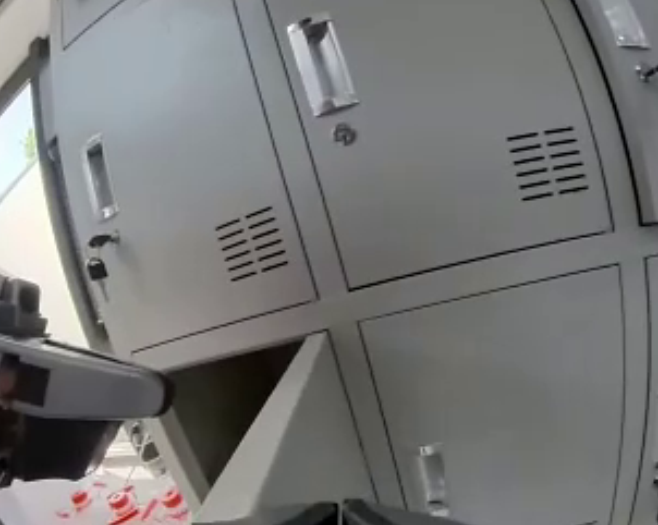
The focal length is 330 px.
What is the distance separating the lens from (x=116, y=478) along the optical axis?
0.967 meters

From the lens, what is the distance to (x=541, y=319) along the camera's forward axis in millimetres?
272

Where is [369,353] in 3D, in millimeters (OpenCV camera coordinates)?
(39, 88, 309)

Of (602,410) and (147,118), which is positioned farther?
(147,118)

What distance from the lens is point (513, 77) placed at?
27.0 cm

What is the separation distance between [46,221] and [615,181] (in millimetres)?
1891

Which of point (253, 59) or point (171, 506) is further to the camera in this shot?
point (171, 506)

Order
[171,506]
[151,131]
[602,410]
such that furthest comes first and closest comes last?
[171,506] → [151,131] → [602,410]

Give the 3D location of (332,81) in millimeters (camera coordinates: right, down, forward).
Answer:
(2, -172, 306)

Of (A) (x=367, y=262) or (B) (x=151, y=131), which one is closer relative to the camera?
(A) (x=367, y=262)

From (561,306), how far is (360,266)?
0.194 metres

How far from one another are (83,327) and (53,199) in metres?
0.586

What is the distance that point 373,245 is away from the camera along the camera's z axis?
0.305m

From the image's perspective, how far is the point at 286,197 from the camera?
32.0cm

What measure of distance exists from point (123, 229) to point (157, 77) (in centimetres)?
17.9

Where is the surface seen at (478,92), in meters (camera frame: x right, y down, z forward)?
(0.130, -0.158, 0.278)

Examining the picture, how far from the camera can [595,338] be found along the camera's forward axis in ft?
0.849

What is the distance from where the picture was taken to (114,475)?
38.73 inches

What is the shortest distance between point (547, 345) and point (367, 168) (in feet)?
0.779

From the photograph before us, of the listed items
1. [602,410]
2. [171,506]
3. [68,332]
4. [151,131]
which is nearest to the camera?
[602,410]

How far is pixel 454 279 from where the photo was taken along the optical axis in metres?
0.289

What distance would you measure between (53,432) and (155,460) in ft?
4.401

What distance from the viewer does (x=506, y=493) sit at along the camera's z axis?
0.280m
